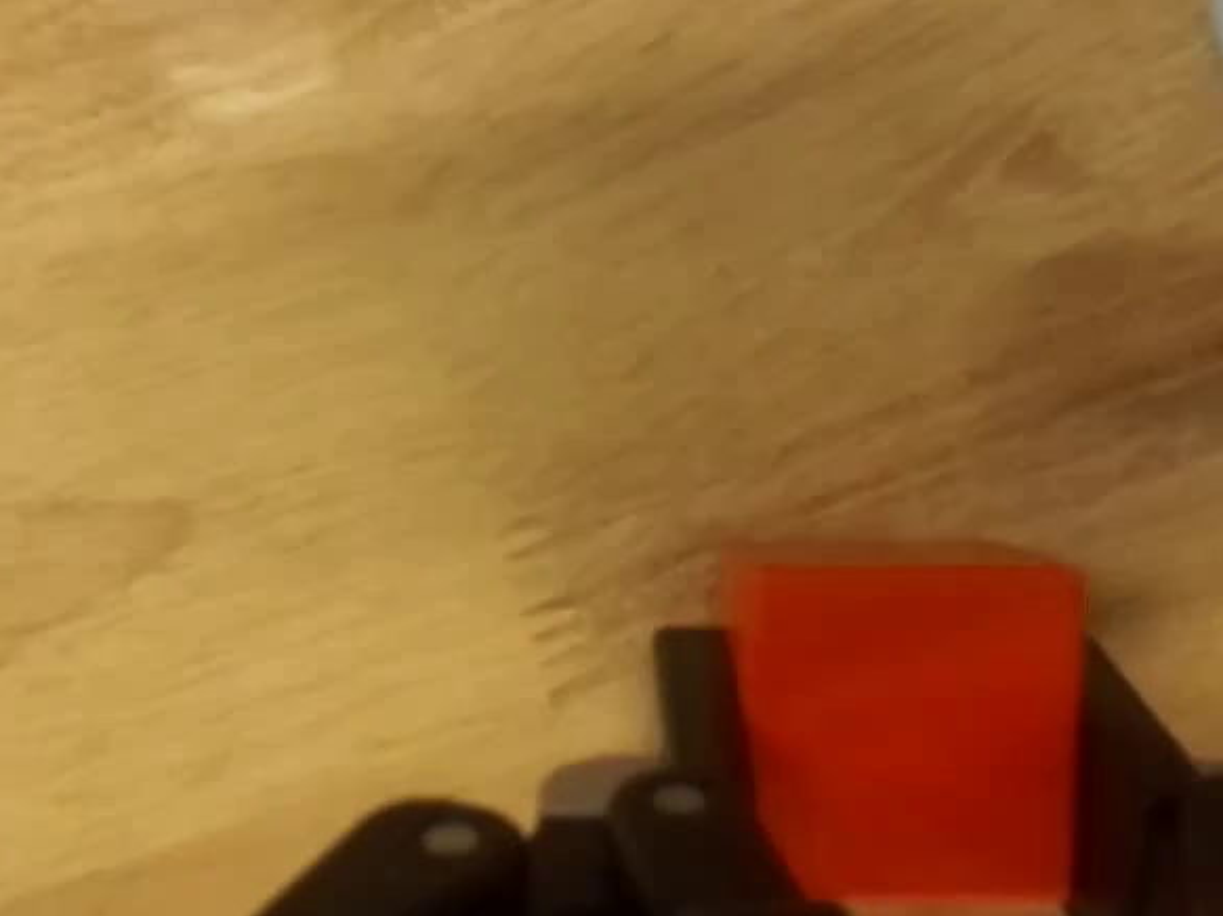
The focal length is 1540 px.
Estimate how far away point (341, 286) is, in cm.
17.5
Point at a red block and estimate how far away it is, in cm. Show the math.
Location: (908, 658)
Opposite edges: (901, 896), (905, 562)
Size in the image = √((905 − 901)² + (896 − 562)²) = 334 px
Real size ≈ 3.3 cm
Depth = focal length × real size / size in the image = 1540 × 3.3 / 334 = 15.2 cm
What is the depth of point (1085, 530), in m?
0.17
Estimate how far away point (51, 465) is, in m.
0.18
